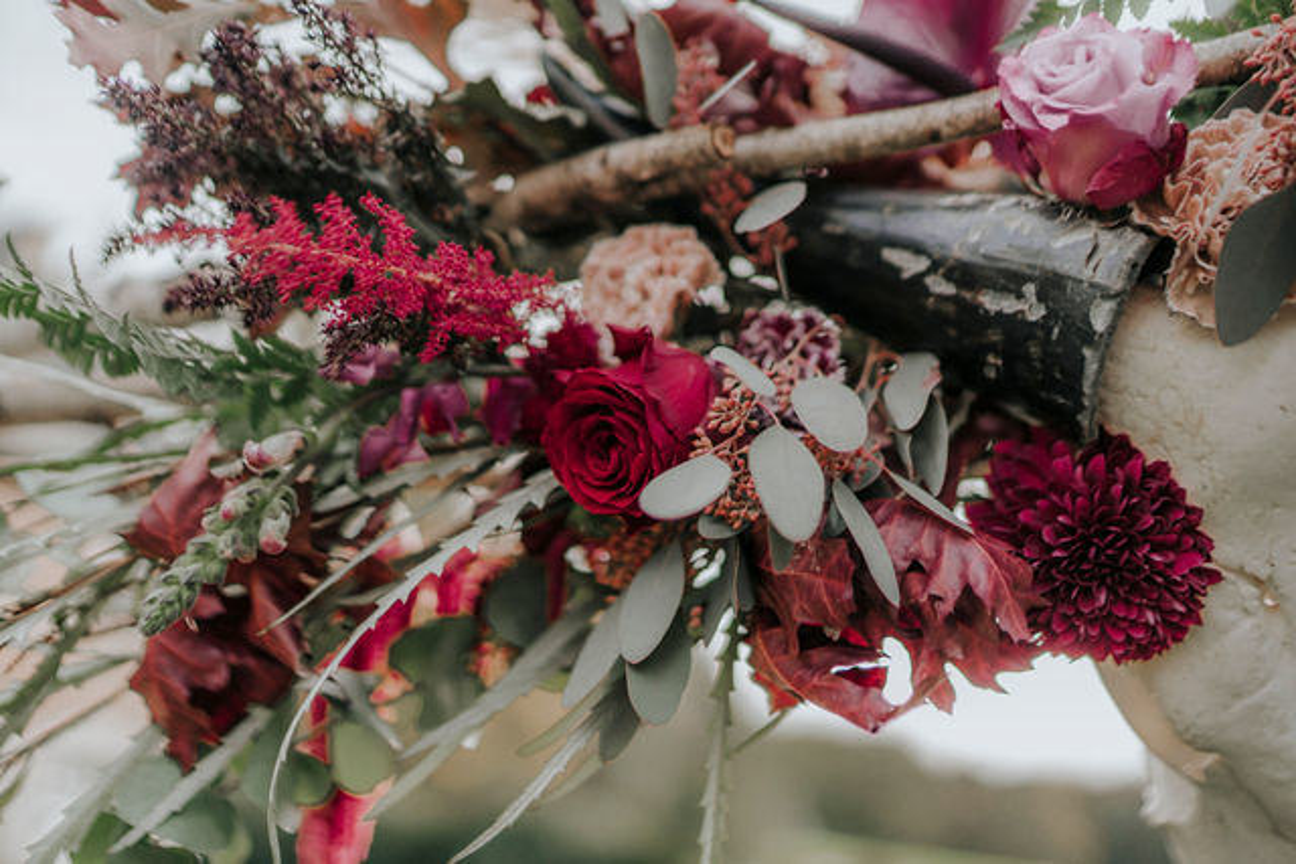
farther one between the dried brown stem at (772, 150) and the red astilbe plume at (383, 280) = the dried brown stem
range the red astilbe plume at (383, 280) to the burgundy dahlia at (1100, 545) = 22.3 cm
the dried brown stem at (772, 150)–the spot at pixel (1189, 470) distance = 17.3 cm
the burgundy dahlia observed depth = 28.8 cm
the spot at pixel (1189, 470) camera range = 29.0 cm
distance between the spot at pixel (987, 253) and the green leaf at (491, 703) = 21.2 cm
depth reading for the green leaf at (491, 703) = 31.5 cm
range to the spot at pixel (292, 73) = 33.3 cm
